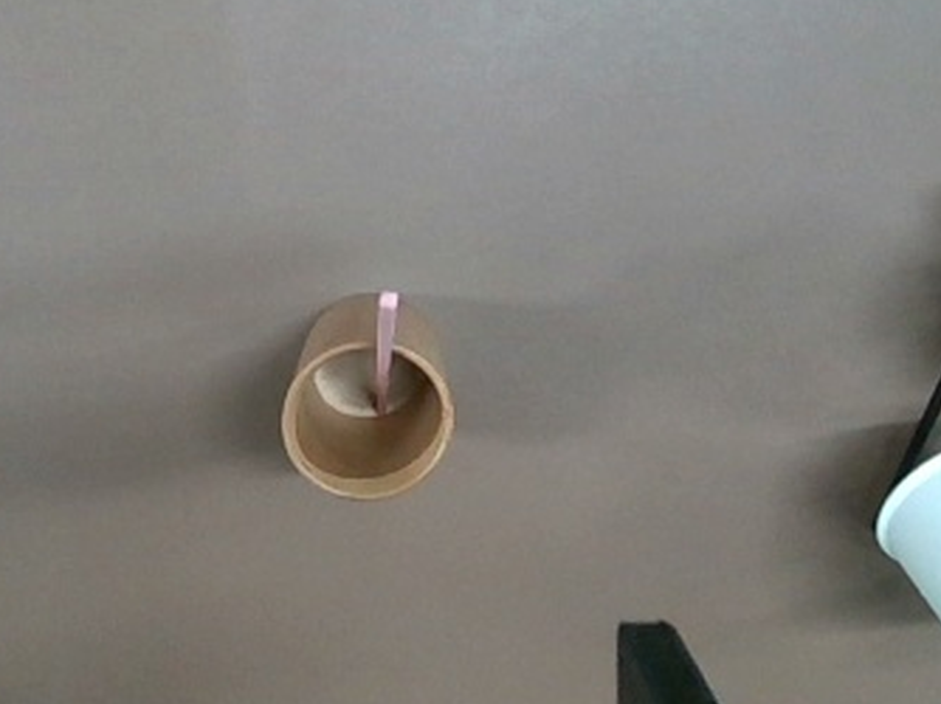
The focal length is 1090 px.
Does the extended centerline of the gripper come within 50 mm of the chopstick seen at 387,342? yes
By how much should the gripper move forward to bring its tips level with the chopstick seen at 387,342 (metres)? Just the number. 0.357
